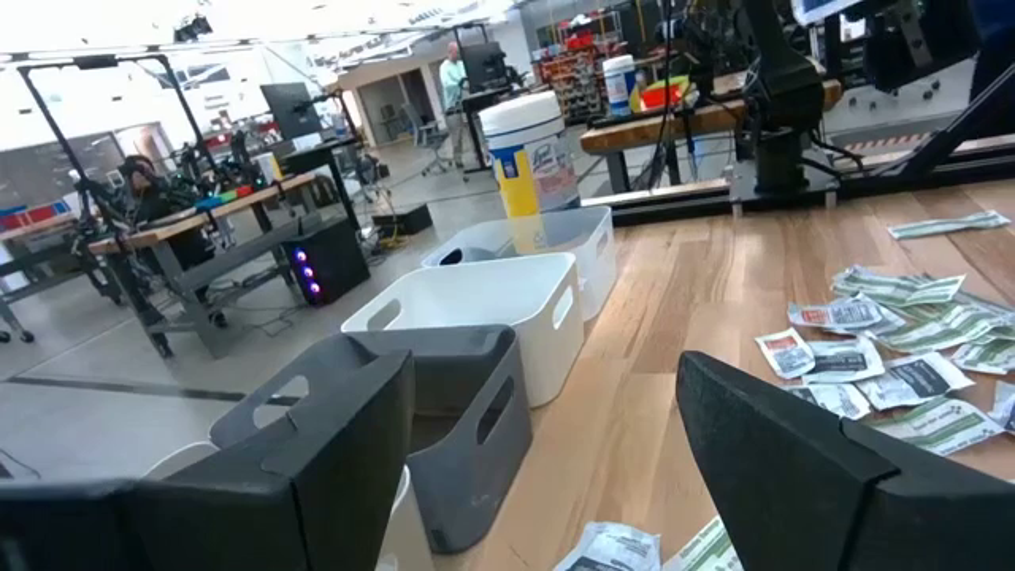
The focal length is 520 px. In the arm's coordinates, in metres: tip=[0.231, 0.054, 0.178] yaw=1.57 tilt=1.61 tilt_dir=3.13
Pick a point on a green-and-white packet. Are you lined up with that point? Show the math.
Green-and-white packet: at (946, 425)
Where the gripper would land if it went straight down: below the picture
Offset right in the picture ≈ 0.207 m
Offset up in the picture ≈ 0.156 m
Picture right, in the arm's axes = (cos(yaw), sin(yaw)) = (cos(1.57), sin(1.57)) = (0.001, 1.000)
Picture up, in the arm's axes = (-sin(yaw), cos(yaw)) = (-1.000, 0.001)
Move = offset right × picture right + offset up × picture up = 0.207 × (0.001, 1.000) + 0.156 × (-1.000, 0.001) = (-0.156, 0.207) m
Target = tip + move = (0.231, 0.054) + (-0.156, 0.207) = (0.075, 0.261) m
Distance to move = √((-0.156)² + 0.207²) = 0.259 m
Lined up (within 0.02 m)? 0.259 ≥ 0.02, so no
